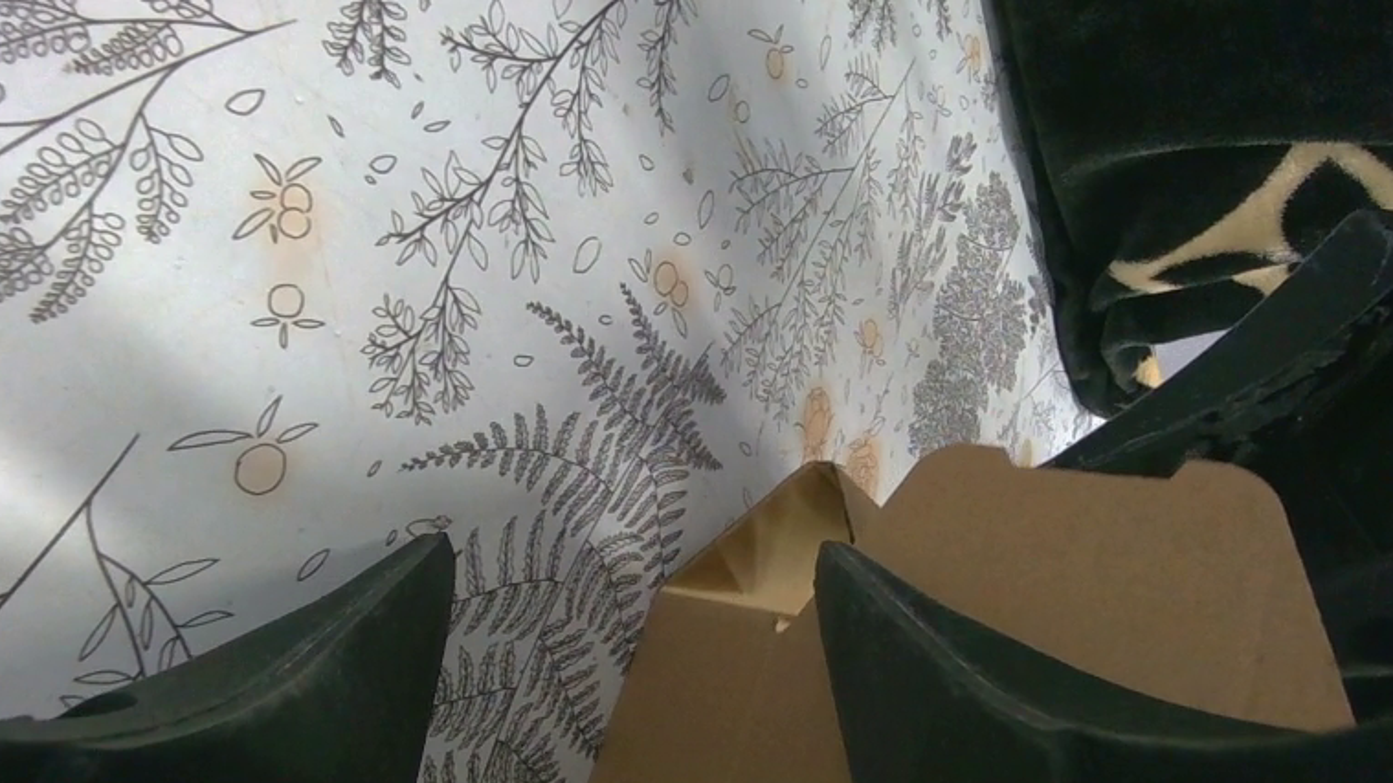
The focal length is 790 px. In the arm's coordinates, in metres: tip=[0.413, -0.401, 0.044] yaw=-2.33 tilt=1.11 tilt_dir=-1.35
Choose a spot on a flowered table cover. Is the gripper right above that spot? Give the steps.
Flowered table cover: at (355, 274)
Spot straight below the gripper: (527, 531)
Error right in the picture: about -0.040 m
Error up in the picture: about 0.050 m
Picture right, in the arm's axes = (cos(yaw), sin(yaw)) = (cos(-2.33), sin(-2.33)) = (-0.688, -0.725)
Picture up, in the arm's axes = (-sin(yaw), cos(yaw)) = (0.725, -0.688)
Move = error right * picture right + error up * picture up = -0.040 * (-0.688, -0.725) + 0.050 * (0.725, -0.688) = (0.064, -0.005) m
Target = tip + move = (0.413, -0.401) + (0.064, -0.005) = (0.477, -0.406) m
Length of the move = sqrt(0.064^2 + (-0.005)^2) = 0.064 m
Lined up (within 0.02 m)? 0.064 >= 0.02, so no
